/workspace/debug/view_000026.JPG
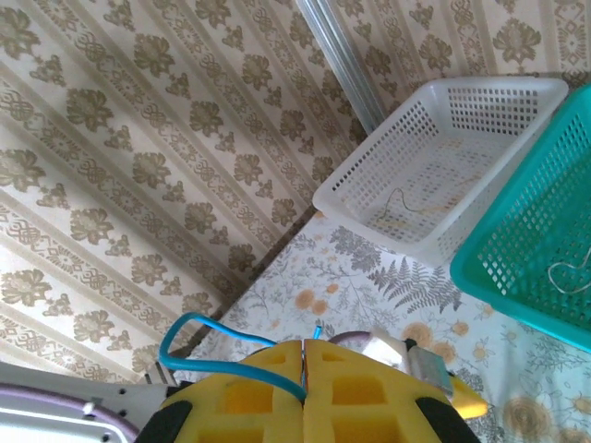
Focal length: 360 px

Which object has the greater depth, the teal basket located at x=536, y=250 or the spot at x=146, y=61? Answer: spot at x=146, y=61
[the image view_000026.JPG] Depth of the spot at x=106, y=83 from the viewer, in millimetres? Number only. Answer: 583
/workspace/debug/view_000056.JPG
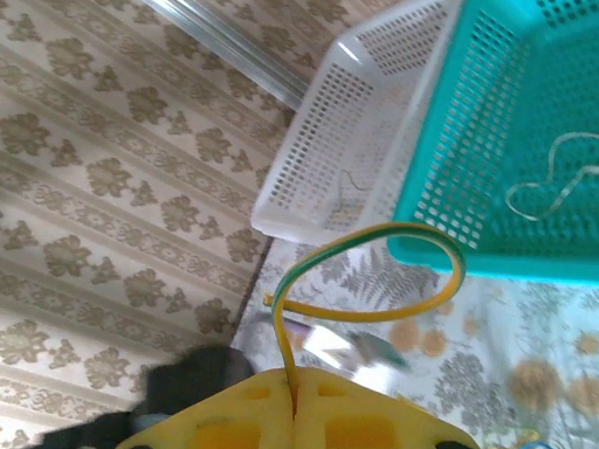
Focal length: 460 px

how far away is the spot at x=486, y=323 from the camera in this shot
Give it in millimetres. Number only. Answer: 428
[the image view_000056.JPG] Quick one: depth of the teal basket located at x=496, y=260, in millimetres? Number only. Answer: 326
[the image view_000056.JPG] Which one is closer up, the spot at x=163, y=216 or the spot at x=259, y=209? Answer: spot at x=259, y=209
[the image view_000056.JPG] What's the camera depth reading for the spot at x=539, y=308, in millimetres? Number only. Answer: 395
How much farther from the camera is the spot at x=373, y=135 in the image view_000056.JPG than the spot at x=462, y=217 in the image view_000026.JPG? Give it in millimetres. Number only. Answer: 245
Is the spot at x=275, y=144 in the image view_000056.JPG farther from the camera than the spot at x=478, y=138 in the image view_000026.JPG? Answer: Yes
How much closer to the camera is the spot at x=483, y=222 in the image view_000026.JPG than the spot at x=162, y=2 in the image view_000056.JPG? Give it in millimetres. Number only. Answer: 347
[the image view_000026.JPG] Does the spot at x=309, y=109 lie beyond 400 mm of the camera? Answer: Yes
